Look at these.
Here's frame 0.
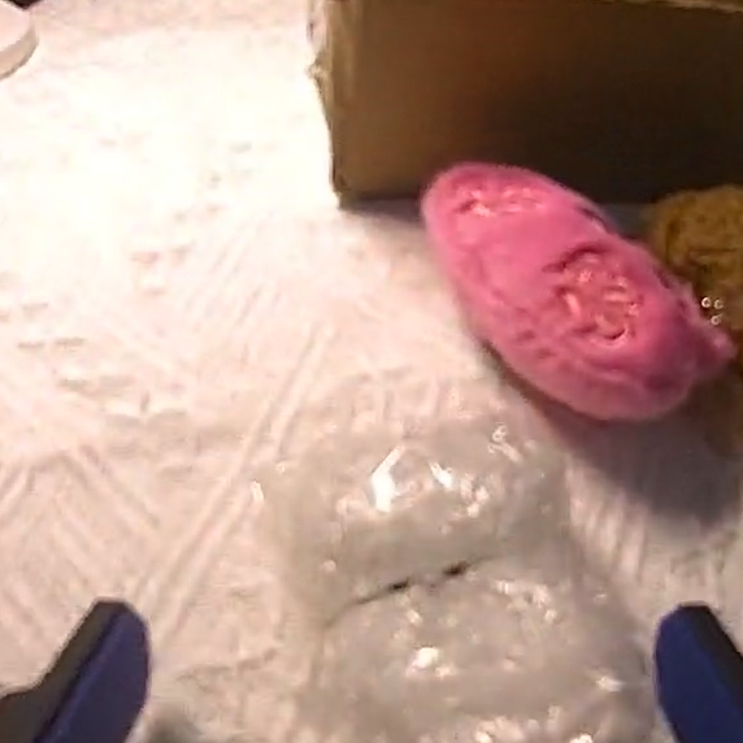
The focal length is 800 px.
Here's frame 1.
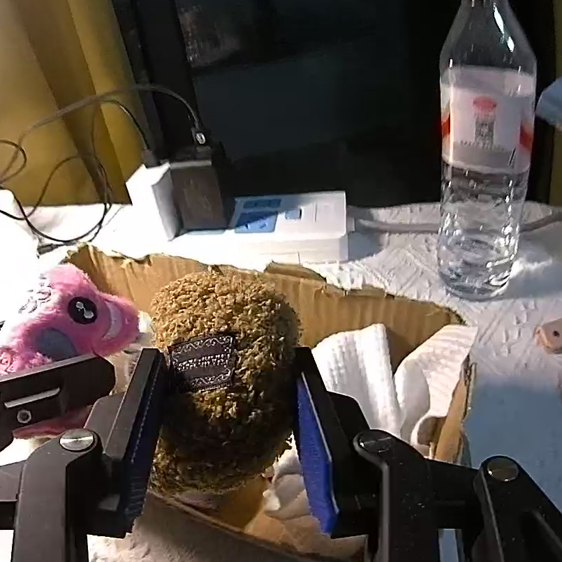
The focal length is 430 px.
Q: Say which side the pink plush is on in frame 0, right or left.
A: right
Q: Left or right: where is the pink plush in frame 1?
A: left
